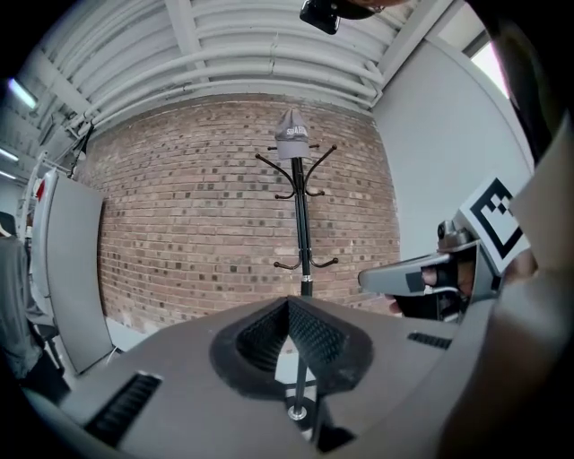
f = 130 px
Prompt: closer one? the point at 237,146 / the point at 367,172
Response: The point at 237,146.

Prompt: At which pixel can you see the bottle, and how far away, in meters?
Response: I don't see any bottle in this image.

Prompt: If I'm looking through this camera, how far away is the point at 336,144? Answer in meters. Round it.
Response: 1.04 m.

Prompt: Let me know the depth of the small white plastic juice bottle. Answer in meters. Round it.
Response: No small white plastic juice bottle in view, so I can't say.

